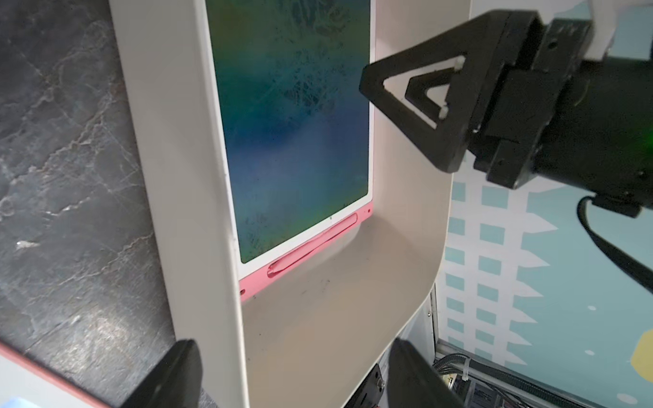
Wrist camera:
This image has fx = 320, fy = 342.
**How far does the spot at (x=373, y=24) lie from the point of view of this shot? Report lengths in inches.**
Its depth is about 11 inches.

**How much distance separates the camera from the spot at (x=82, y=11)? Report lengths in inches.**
I'd say 5 inches.

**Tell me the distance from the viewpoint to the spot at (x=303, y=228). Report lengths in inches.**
Roughly 9 inches.

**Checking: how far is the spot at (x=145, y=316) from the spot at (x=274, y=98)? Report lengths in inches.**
The distance is about 5 inches.

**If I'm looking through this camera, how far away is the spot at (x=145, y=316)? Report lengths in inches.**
That's 6 inches.

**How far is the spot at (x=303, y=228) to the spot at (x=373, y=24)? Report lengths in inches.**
Somewhere around 7 inches.

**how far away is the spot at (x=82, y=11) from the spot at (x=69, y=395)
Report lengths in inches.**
approx 6 inches

